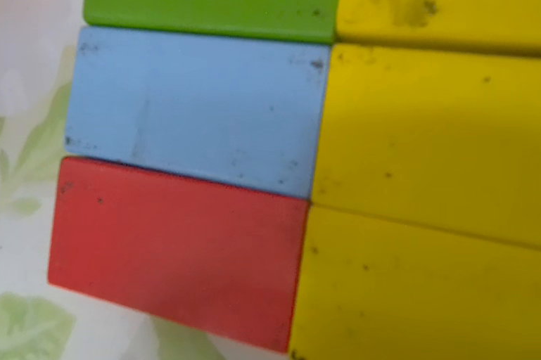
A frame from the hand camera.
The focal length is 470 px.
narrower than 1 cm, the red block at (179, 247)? no
